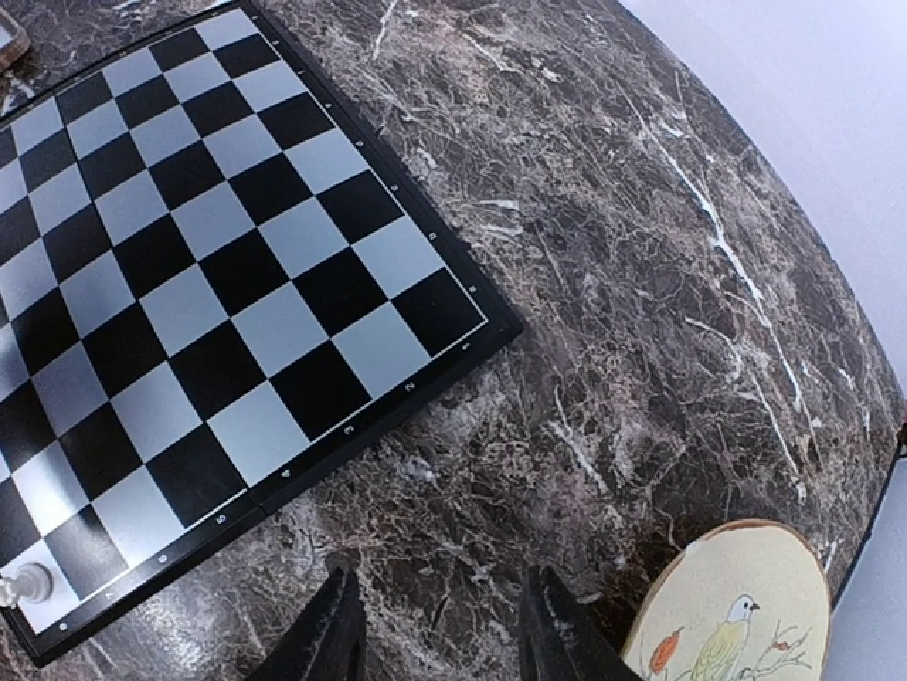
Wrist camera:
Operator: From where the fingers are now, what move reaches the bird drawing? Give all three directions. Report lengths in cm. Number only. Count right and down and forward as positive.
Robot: [16.3, 16.9, 4.9]
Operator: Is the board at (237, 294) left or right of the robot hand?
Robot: left
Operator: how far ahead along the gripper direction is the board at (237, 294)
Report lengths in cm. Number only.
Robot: 12.5
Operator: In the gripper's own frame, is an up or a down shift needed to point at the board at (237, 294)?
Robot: up
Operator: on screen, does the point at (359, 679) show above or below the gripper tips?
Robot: below
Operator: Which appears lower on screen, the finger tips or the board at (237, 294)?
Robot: the finger tips
